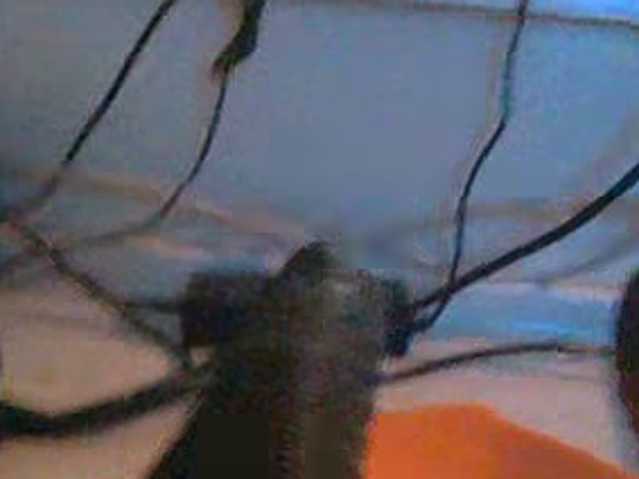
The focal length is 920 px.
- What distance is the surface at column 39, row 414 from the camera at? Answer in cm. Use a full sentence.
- The surface at column 39, row 414 appears at a camera distance of 43.2 cm.
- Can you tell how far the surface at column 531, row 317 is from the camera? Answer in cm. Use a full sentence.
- The z-distance from the camera to the surface at column 531, row 317 is 55.4 cm.
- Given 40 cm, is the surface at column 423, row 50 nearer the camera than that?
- No.
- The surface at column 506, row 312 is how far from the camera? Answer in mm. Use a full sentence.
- Relative to the camera, the surface at column 506, row 312 sits at a depth of 556 mm.
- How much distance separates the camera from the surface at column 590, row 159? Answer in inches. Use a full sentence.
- From the viewpoint of this photo, the surface at column 590, row 159 is 21.0 in away.
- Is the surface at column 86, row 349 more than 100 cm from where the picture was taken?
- No.
